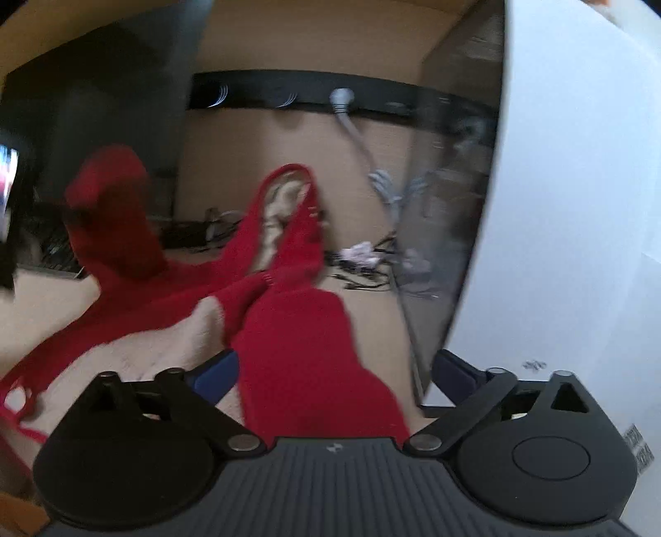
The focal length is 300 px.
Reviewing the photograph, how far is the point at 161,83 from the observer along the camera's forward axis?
1.161ft

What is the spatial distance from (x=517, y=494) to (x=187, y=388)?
0.273ft

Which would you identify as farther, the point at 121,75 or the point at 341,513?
the point at 121,75

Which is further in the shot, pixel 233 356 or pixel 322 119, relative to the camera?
pixel 322 119

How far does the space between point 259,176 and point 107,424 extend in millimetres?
575

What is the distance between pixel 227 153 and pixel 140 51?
280 mm

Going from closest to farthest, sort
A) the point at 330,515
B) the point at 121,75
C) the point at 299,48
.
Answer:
the point at 330,515 < the point at 121,75 < the point at 299,48

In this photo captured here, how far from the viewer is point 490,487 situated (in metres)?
0.040

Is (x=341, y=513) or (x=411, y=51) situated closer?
(x=341, y=513)

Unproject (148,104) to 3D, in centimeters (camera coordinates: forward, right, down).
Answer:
(36.4, -30.2, -27.1)

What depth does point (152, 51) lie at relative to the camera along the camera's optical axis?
12.96 inches

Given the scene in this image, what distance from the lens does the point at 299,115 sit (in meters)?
0.526

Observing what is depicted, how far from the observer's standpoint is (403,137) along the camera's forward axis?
0.527 metres

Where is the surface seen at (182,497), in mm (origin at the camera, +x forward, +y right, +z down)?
(37, -26, 37)

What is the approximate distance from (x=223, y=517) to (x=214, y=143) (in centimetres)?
63.3

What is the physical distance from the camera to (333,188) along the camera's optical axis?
1.883 feet

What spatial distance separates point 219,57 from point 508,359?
67.9 cm

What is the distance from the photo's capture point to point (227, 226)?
22.63 inches

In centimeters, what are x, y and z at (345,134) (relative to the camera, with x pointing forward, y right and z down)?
(53.8, 1.0, -26.6)

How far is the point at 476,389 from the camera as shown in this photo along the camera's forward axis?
3.60 inches

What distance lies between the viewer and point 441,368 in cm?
11.6

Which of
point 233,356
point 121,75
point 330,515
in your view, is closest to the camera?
point 330,515

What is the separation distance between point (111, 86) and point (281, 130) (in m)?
0.343
